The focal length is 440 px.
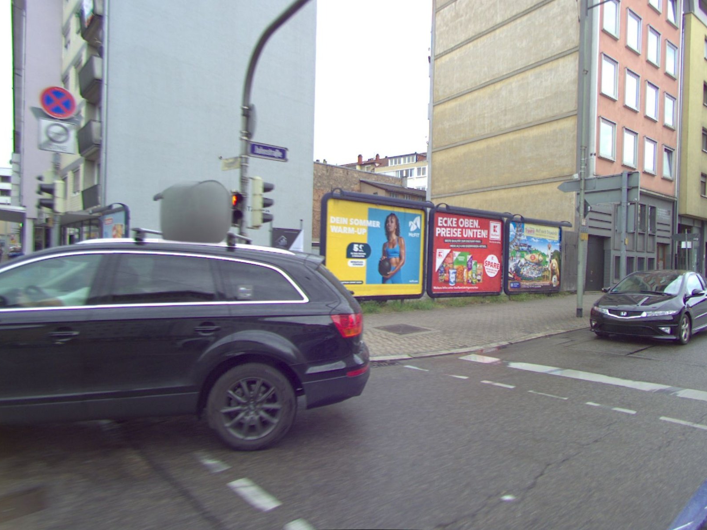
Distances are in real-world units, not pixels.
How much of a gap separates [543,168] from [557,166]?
92 cm

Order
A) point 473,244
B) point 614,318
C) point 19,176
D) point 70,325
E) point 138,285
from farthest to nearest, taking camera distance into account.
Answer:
point 19,176 > point 473,244 > point 614,318 > point 138,285 > point 70,325

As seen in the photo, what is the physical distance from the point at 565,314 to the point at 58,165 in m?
28.9

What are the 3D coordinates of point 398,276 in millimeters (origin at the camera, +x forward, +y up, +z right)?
(13021, -319, 1355)

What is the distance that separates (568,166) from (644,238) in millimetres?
6868

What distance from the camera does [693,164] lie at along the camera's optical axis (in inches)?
977

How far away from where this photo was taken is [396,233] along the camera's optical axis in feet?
42.4

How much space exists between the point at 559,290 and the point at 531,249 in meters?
2.57

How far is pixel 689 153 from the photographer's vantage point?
974 inches

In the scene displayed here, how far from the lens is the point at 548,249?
17.4 meters

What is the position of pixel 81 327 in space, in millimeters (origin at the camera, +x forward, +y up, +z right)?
(3475, -462, -2092)

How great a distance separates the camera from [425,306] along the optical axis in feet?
44.2

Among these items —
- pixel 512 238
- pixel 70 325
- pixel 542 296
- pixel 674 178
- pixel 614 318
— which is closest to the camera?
pixel 70 325

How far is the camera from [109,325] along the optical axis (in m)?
3.46

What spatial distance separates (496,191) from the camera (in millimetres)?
23051

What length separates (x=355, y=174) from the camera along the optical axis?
55.8 metres

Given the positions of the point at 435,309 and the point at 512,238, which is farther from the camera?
the point at 512,238

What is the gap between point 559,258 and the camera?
17846 millimetres

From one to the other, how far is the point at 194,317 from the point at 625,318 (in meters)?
8.59

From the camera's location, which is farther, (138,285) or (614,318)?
(614,318)

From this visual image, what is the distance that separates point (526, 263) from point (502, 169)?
7.95 metres

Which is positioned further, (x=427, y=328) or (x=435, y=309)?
(x=435, y=309)

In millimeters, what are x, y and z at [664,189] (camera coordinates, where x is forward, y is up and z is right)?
(23425, 4025, 17159)
